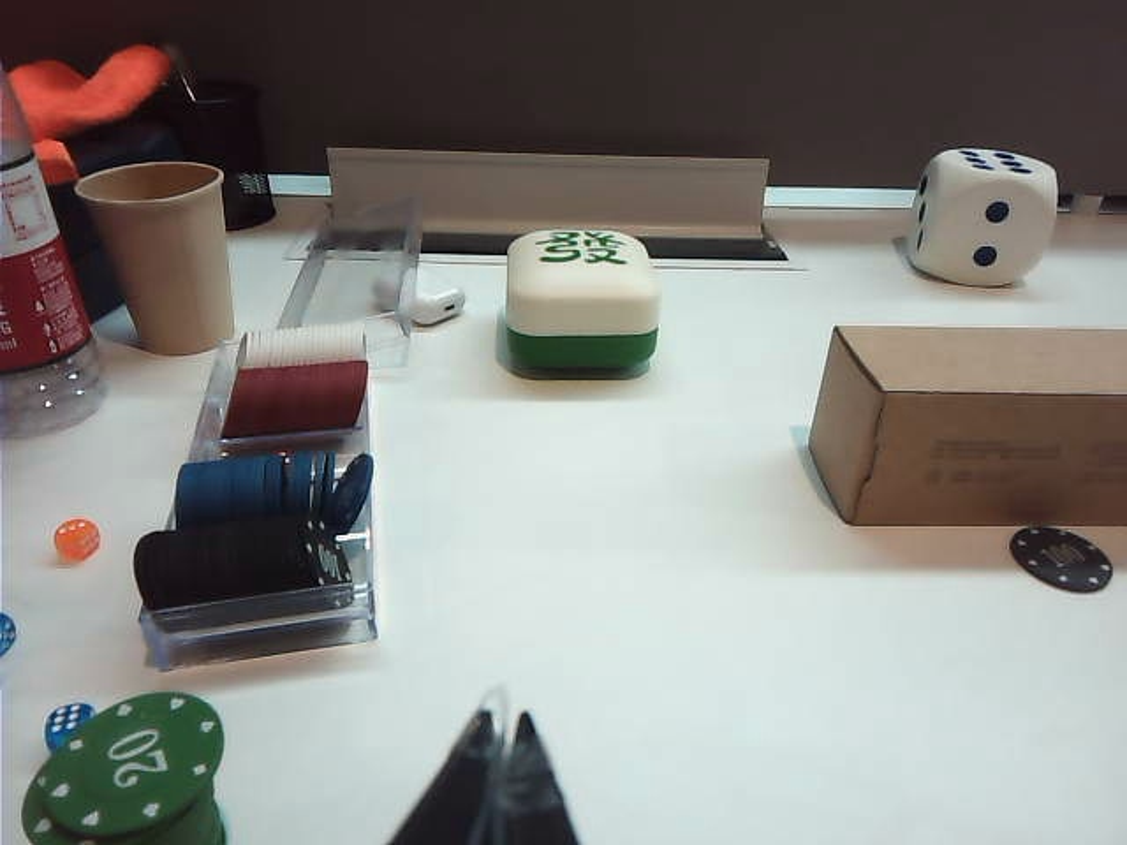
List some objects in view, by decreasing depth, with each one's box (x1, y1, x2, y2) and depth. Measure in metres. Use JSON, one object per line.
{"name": "large white die", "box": [907, 148, 1058, 287], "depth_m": 0.567}
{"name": "white earbud", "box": [410, 289, 465, 326], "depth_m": 0.503}
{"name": "brown paper cup", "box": [76, 162, 234, 356], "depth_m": 0.425}
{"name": "plastic bottle", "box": [0, 67, 106, 437], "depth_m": 0.384}
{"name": "red poker chip", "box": [222, 361, 368, 438], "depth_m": 0.370}
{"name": "black poker chip", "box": [1009, 526, 1113, 593], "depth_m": 0.337}
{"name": "brown cardboard box", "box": [810, 326, 1127, 525], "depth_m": 0.328}
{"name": "orange die", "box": [55, 518, 100, 562], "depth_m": 0.316}
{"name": "blue die", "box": [0, 613, 18, 657], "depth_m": 0.282}
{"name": "clear plastic chip tray", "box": [139, 343, 377, 671], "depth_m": 0.278}
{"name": "blue die", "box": [44, 702, 95, 752], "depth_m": 0.251}
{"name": "green poker chip", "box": [30, 692, 224, 841], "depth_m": 0.194}

